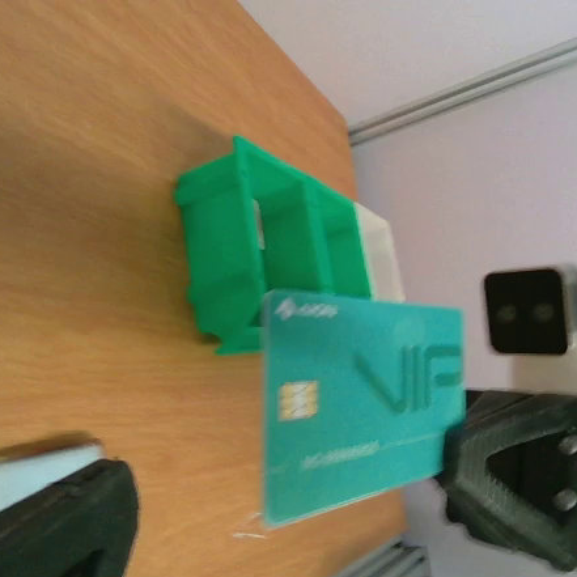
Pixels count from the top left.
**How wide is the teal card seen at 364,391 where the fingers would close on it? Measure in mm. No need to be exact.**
53 millimeters

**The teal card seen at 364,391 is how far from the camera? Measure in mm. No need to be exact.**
140 millimeters

